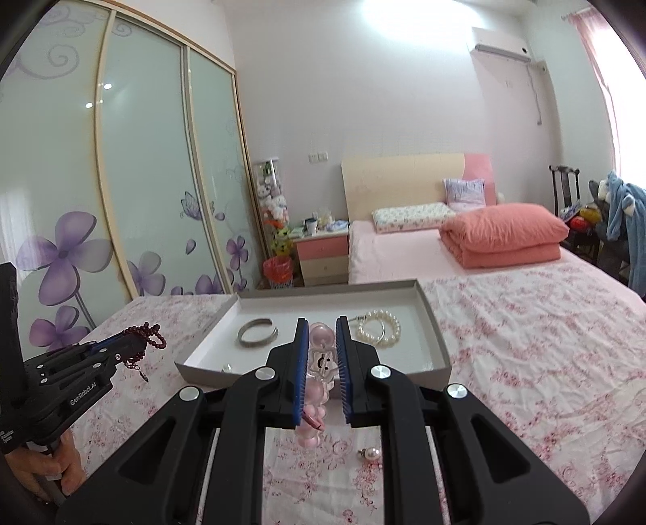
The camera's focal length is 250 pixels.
dist the pearl earring seen at (x=371, y=454) to the sliding wardrobe seen at (x=121, y=181): 132.1 cm
the sliding wardrobe seen at (x=121, y=181) or the pearl earring seen at (x=371, y=454) farther away: the sliding wardrobe
range to the point at (x=400, y=219): 177.5 cm
the point at (x=382, y=269)–the point at (x=516, y=255) distance: 71.7 cm
dist the point at (x=254, y=258) to the point at (x=472, y=252): 180.5 cm
depth to the point at (x=516, y=255): 96.0 cm
